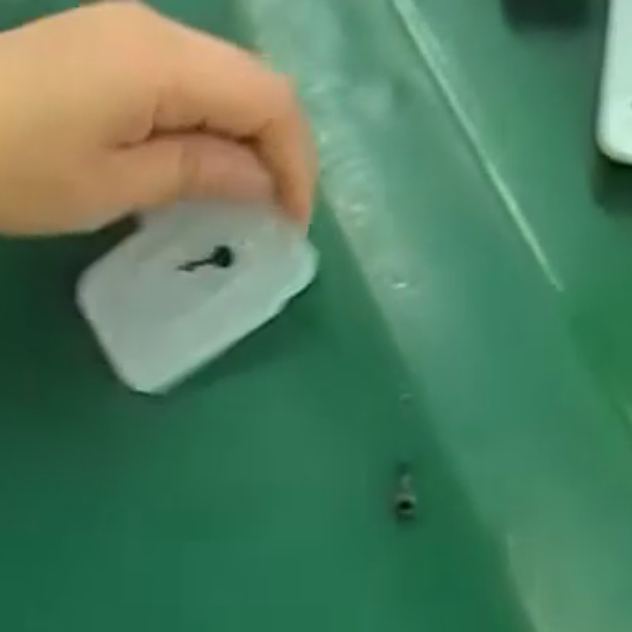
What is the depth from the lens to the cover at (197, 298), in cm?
33.1
